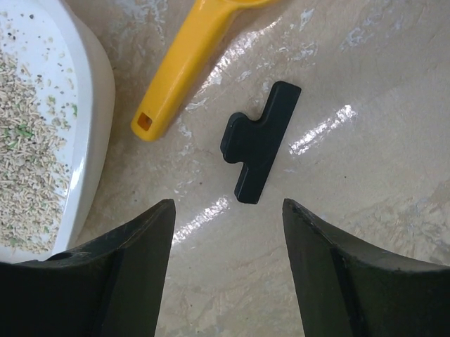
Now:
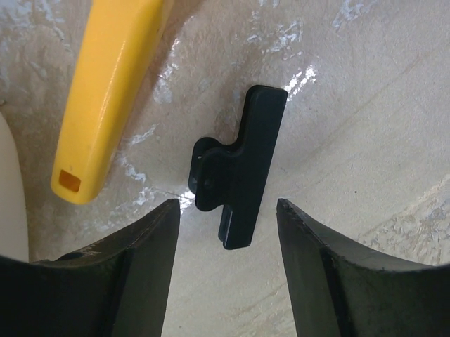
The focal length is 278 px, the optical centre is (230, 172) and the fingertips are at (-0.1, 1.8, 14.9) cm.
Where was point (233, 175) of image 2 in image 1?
[253, 141]
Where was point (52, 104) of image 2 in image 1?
[143, 73]
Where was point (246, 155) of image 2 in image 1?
[265, 128]
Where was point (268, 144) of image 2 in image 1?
[282, 125]
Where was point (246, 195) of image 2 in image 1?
[260, 160]
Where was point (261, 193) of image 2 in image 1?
[272, 162]
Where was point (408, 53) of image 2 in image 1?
[393, 75]
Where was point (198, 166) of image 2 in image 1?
[230, 132]
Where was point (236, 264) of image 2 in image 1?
[244, 219]
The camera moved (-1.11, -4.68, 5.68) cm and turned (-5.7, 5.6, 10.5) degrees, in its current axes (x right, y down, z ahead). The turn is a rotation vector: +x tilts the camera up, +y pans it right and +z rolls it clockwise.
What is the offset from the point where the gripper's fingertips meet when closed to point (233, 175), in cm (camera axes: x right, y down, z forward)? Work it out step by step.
Match in image 1: (253, 141)
Lens distortion: small
With the camera's turn undone = (253, 141) rotated by (5.7, -5.6, -10.5) degrees = (217, 112)
Shift in y = 112 - 175 = -63 px
Pixels from centre = 112 - 172 = -60 px
Depth = (focal length * move down - pixels from centre * move ahead) / shift = (278 * (-4.68) - (-60) * 5.68) / (-63) = (-1301.04 - (-340.8)) / (-63) = -960.24 / (-63) = 15.2 cm
Right of the camera = (x - centre x) * depth / focal length = (233 - 230) * 15.2 / 278 = 0.2 cm
Down from the camera = (y - centre y) * depth / focal length = (175 - 172) * 15.2 / 278 = 0.2 cm
From the fingertips = (right, down, depth) - fingertips = (0.2, 0.2, 15.2) - (-0.1, 1.8, 14.9) = (0.3, -1.6, 0.3) cm
Would closing now pinch that exact spot? maybe
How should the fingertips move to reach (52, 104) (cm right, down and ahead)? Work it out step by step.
Match in image 1: (143, 73)
Lens distortion: small
With the camera's turn undone = (143, 73) rotated by (5.7, -5.6, -10.5) degrees = (87, 58)
Shift in y = 58 - 104 = -46 px
Pixels from centre = 58 - 172 = -114 px
Depth = (focal length * move down - pixels from centre * move ahead) / shift = (278 * (-4.68) - (-114) * 5.68) / (-46) = (-1301.04 - (-647.52)) / (-46) = -653.52 / (-46) = 14.2 cm
Right of the camera: about -9.3 cm
Down from the camera: about -3.6 cm
From the fingertips = (right, down, depth) - fingertips = (-9.3, -3.6, 14.2) - (-0.1, 1.8, 14.9) = (-9.2, -5.4, -0.7) cm
Would closing now pinch that exact spot? no
